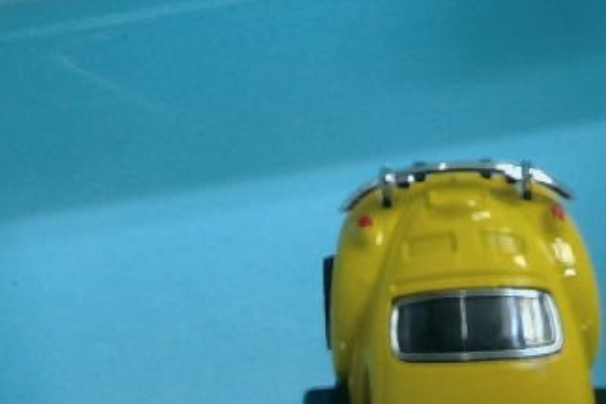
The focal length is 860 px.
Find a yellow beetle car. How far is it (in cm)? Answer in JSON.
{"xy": [461, 292], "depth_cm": 13.8}
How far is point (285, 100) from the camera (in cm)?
28.0
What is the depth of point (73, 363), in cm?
29.4
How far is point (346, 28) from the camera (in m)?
0.277
